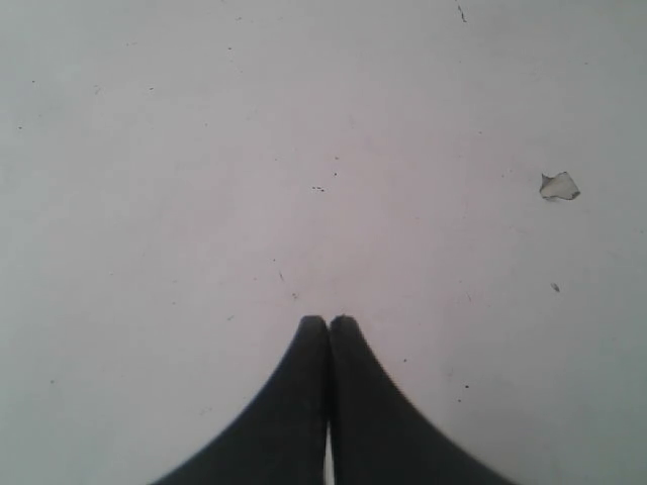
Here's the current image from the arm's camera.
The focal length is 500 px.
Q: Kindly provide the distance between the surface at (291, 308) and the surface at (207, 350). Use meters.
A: 0.048 meters
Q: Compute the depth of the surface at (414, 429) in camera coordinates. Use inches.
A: 2.8 inches
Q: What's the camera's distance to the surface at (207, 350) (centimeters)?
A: 25.9 centimeters
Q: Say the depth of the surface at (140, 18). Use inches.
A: 21.3 inches
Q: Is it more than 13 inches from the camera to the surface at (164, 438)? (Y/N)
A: N
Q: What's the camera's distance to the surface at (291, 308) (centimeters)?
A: 26.7 centimeters
